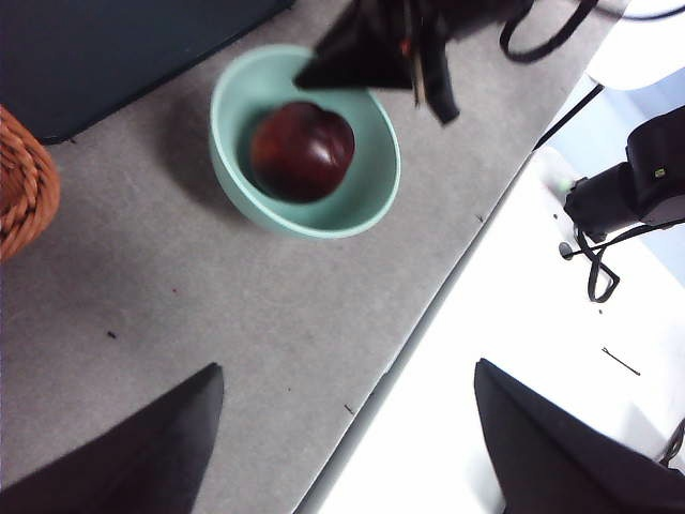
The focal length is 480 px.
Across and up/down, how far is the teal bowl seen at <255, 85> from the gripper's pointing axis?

Left by 6.2cm; up by 6.5cm.

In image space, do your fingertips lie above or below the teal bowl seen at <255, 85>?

Below.

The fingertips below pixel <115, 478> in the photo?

No.

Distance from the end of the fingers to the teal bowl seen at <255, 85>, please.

24.4cm.

